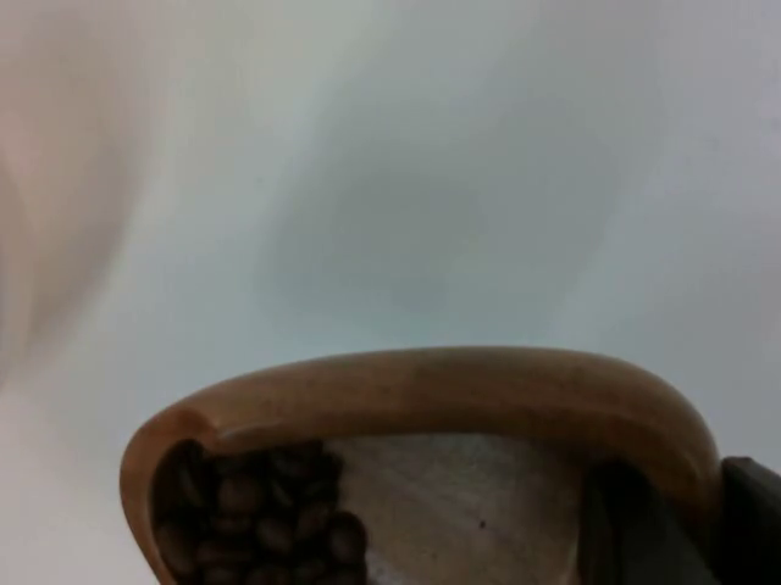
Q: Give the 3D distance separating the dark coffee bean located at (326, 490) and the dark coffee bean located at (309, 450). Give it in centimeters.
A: Roughly 0.9 cm.
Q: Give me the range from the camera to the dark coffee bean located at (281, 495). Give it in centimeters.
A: Roughly 13.2 cm.
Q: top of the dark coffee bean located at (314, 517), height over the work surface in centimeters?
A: Roughly 11.7 cm.
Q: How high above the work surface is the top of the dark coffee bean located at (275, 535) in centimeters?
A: Roughly 11.9 cm.
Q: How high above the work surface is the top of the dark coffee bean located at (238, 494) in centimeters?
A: Roughly 12.1 cm.
